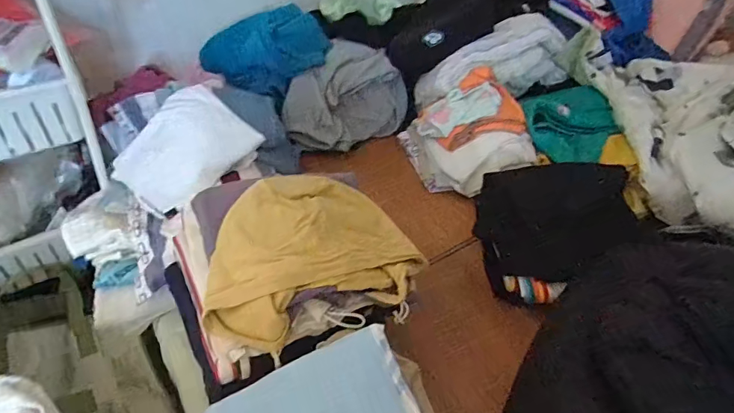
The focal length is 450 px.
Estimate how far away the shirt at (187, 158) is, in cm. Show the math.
Edges: (228, 107), (142, 205)
Actual size: about 23.8 cm
Apparent size = sqrt((228 - 142)^2 + (205 - 107)^2) = 130 px
Distance = focal length * actual size / apparent size = 450 * 23.8 / 130 = 82.4 cm
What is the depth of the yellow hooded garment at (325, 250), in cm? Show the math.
Edges: (208, 263), (425, 263)
Actual size: about 28.6 cm
Apparent size = 425 - 208 = 217 px
Distance = focal length * actual size / apparent size = 450 * 28.6 / 217 = 59.3 cm
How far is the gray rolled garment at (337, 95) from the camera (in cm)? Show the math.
Edges: (282, 105), (408, 105)
Actual size: about 29.9 cm
Apparent size = 408 - 282 = 126 px
Distance = focal length * actual size / apparent size = 450 * 29.9 / 126 = 106.8 cm
